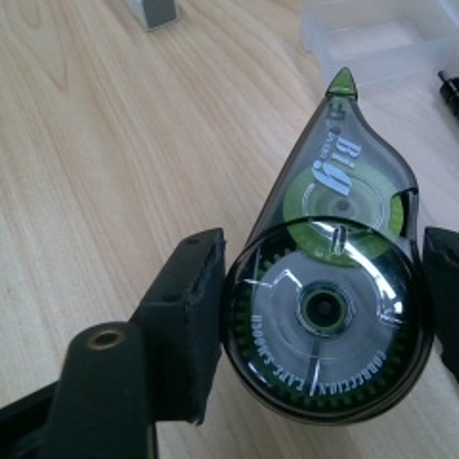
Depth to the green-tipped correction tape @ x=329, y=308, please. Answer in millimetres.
79 millimetres
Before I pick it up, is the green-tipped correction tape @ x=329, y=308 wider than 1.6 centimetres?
yes
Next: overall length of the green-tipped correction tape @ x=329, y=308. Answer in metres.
0.058 metres
